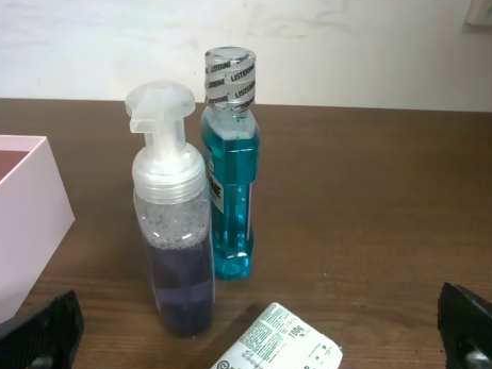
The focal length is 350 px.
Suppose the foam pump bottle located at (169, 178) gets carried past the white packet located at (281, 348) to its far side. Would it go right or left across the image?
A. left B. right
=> B
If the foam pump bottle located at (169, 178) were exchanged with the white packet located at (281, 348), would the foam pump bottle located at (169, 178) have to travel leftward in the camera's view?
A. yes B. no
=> B
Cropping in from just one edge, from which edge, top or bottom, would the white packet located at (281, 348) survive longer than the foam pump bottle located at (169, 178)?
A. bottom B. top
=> B
